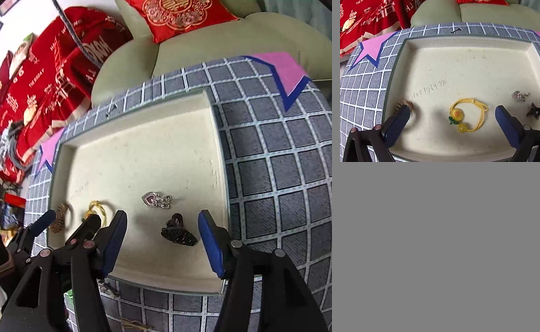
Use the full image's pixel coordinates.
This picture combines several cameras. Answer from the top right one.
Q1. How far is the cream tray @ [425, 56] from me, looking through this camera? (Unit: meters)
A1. It's roughly 0.199 meters from the lens.

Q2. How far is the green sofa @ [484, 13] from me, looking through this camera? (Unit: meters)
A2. It's roughly 0.439 meters from the lens.

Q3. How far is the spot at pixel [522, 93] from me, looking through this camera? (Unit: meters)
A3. It's roughly 0.130 meters from the lens.

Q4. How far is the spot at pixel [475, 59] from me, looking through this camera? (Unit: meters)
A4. It's roughly 0.178 meters from the lens.

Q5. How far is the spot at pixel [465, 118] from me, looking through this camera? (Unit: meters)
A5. It's roughly 0.137 meters from the lens.

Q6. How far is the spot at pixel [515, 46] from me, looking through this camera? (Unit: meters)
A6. It's roughly 0.170 meters from the lens.

